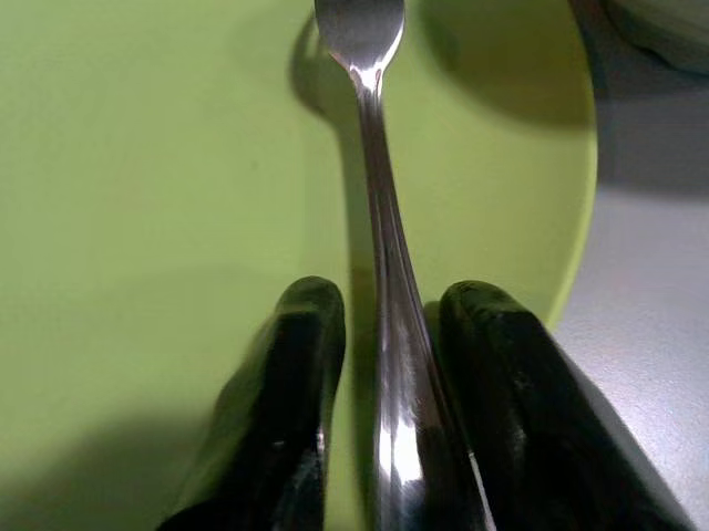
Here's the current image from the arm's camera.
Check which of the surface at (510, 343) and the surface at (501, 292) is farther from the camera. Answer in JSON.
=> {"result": "surface at (501, 292)"}
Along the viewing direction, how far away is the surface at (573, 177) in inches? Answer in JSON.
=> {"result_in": 4.3}
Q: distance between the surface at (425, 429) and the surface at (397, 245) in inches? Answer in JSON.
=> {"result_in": 1.6}
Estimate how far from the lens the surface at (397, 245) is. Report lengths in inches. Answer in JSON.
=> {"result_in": 4.0}
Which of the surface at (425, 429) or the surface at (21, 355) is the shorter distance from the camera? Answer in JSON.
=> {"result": "surface at (425, 429)"}
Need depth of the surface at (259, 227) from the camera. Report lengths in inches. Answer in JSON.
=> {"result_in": 4.6}
